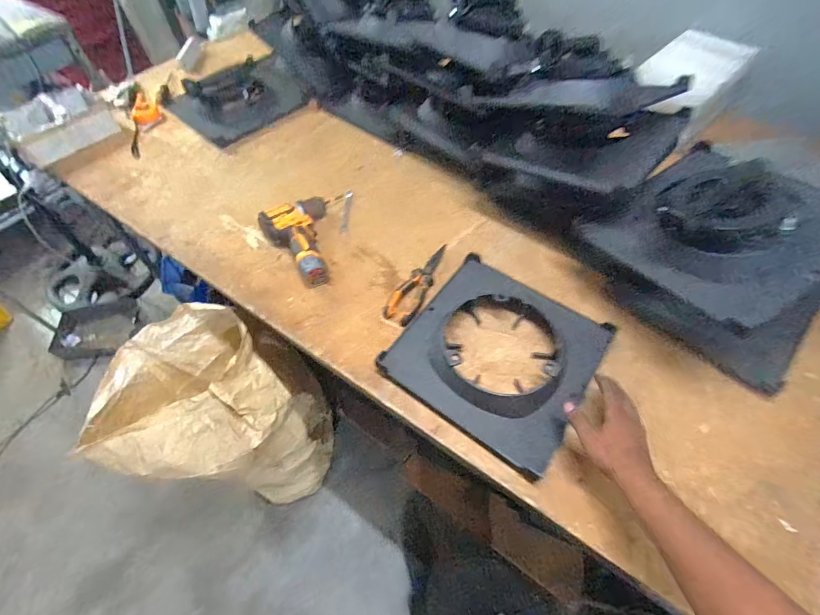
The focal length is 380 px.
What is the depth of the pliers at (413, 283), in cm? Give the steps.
Edge pixels: (445, 244), (396, 322)
True size across the line of sight ≈ 17.8 cm
Size in pixels = √((445 - 396)² + (322 - 244)²) = 92 px
Depth = focal length · true size / size in pixels = 380 · 17.8 / 92 = 73.5 cm
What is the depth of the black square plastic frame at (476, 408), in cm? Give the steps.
Edge pixels: (385, 350), (559, 447)
True size across the line of sight ≈ 33.1 cm
Size in pixels = √((559 - 385)² + (447 - 350)²) = 199 px
Depth = focal length · true size / size in pixels = 380 · 33.1 / 199 = 63.2 cm
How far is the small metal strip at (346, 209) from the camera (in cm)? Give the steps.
Edge pixels: (349, 190), (343, 232)
True size across the line of sight ≈ 9.4 cm
Size in pixels = √((349 - 343)² + (232 - 190)²) = 42 px
Depth = focal length · true size / size in pixels = 380 · 9.4 / 42 = 85.0 cm
